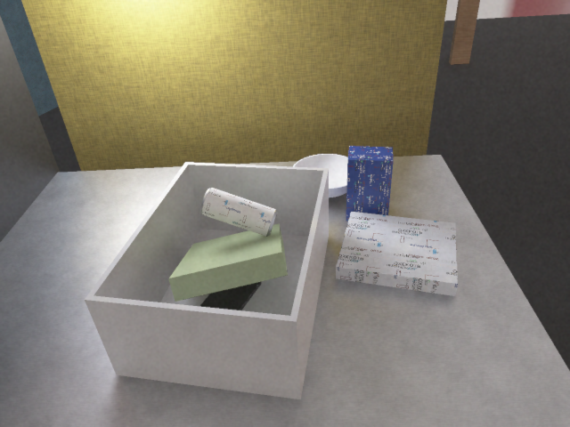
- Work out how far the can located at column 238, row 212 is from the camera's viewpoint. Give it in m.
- 0.824 m
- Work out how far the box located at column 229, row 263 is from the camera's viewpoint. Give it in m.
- 0.721 m
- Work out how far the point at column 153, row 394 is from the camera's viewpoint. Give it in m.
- 0.706 m
